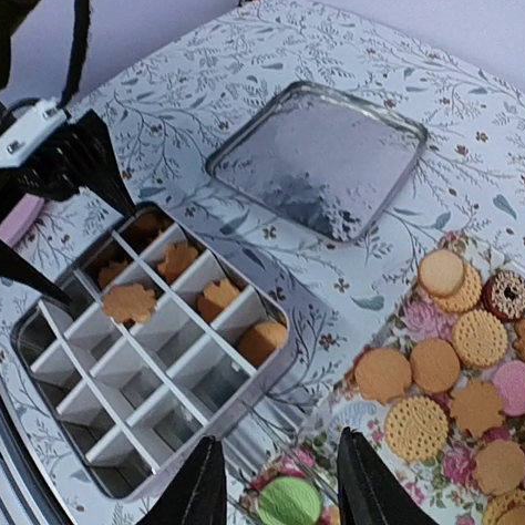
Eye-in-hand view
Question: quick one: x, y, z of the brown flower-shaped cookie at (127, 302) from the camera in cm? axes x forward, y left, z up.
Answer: (26.5, 11.0, -3.4)

